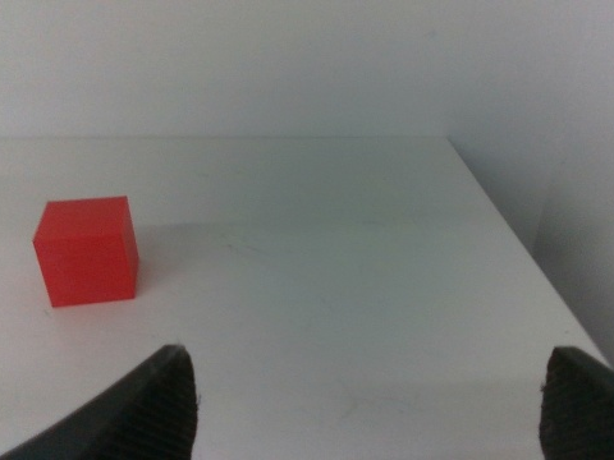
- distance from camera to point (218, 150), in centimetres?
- about 60.8 centimetres
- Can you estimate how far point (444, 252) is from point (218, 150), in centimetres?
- about 27.9 centimetres
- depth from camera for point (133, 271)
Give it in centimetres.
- about 39.3 centimetres
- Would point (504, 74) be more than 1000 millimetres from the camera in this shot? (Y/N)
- N
